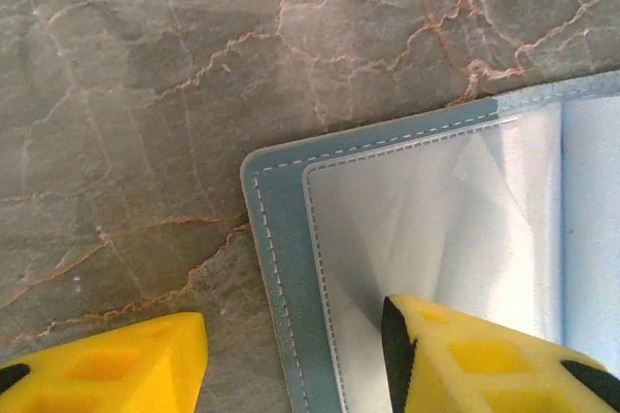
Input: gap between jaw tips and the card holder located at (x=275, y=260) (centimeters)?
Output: Distance is 1.4 cm.
